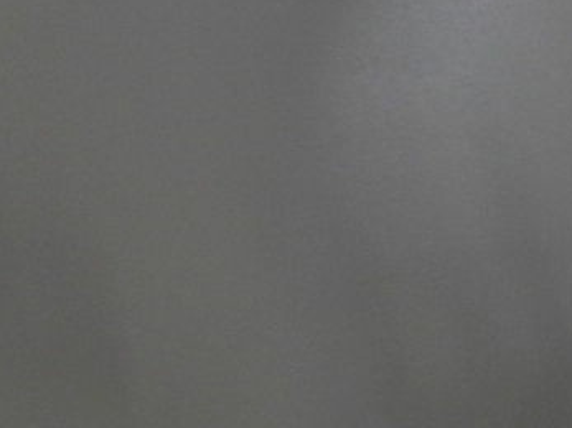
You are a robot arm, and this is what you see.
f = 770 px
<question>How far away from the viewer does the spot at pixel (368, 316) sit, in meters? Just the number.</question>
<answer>0.324</answer>
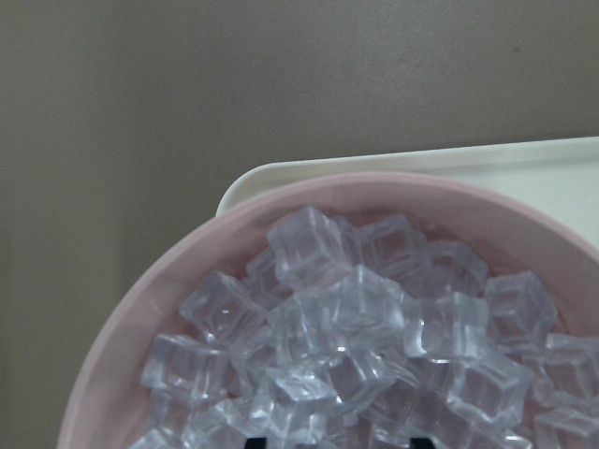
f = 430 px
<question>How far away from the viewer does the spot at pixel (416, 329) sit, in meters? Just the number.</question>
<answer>0.158</answer>
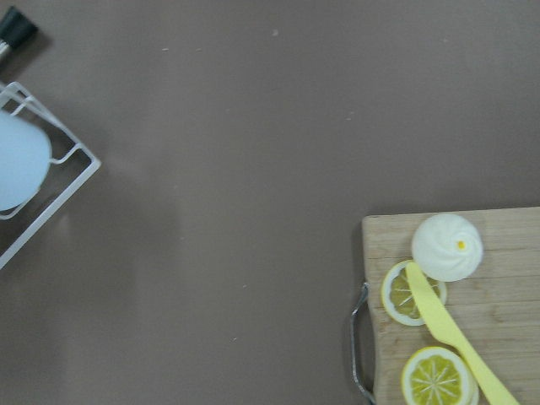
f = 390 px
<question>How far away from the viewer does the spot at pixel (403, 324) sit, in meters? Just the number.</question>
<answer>0.344</answer>
